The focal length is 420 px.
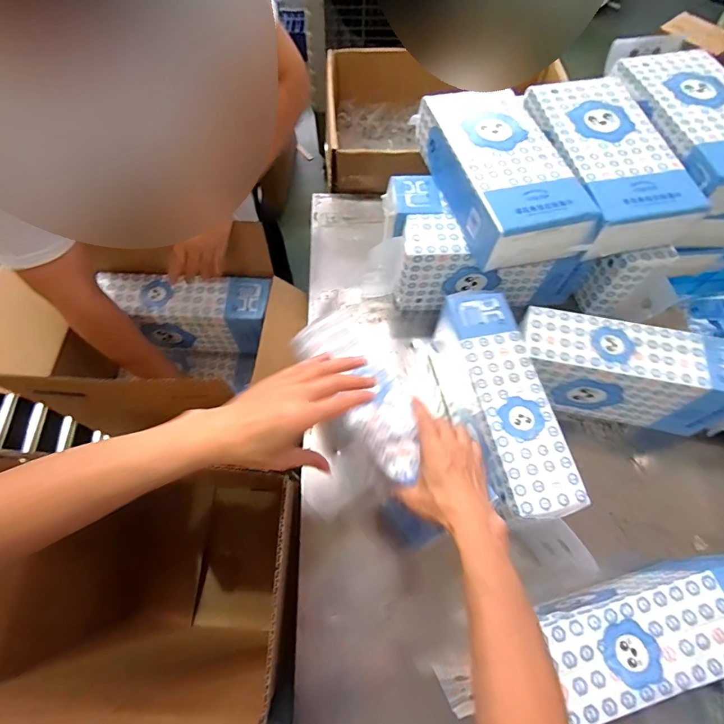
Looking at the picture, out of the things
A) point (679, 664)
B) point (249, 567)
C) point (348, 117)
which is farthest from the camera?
point (348, 117)

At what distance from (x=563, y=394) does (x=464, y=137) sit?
45.0 cm

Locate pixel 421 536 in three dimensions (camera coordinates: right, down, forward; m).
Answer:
(0.087, 0.253, 0.613)

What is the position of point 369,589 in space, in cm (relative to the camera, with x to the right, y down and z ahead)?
(1.1, 32.3, 60.0)

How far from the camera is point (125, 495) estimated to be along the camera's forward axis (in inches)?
14.44

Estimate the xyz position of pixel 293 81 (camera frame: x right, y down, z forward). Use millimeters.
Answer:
(-144, -591, 891)

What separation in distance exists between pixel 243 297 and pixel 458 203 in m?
0.432

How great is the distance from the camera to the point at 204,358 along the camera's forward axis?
953 mm

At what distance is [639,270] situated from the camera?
71.7 centimetres

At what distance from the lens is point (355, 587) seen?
0.603 m

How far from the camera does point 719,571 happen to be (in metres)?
0.499

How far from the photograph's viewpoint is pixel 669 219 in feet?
2.092

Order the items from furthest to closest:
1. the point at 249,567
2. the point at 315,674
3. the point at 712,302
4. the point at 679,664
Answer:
the point at 712,302 → the point at 249,567 → the point at 315,674 → the point at 679,664

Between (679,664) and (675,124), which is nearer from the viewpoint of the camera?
(679,664)

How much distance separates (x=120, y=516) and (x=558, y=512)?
0.779 metres

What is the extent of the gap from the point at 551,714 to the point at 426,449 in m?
0.248

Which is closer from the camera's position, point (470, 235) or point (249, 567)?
point (470, 235)

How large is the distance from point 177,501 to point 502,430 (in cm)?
67.8

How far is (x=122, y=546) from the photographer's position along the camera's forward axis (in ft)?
2.657

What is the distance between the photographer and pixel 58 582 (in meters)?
0.741

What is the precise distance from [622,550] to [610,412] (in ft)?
0.721

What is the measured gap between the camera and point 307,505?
2.166 ft

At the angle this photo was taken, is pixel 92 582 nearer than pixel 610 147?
No
